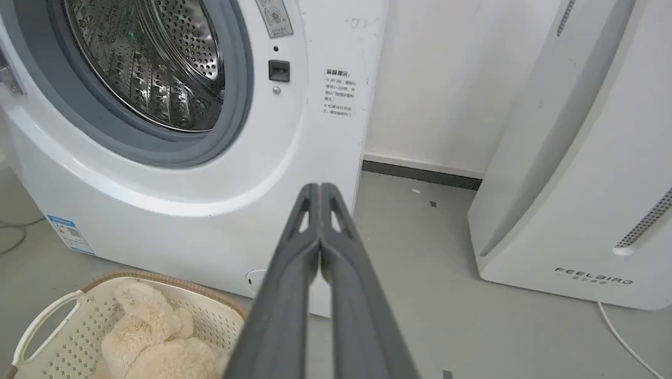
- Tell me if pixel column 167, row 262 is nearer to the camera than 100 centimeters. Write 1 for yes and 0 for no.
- 1
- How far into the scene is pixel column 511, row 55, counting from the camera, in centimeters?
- About 71.3 centimeters
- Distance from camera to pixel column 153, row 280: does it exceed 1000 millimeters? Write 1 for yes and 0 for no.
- 0
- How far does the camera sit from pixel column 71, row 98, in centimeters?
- About 40.4 centimeters
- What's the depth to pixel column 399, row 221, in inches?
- About 32.9 inches
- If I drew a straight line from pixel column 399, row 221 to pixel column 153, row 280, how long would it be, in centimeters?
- About 59.1 centimeters
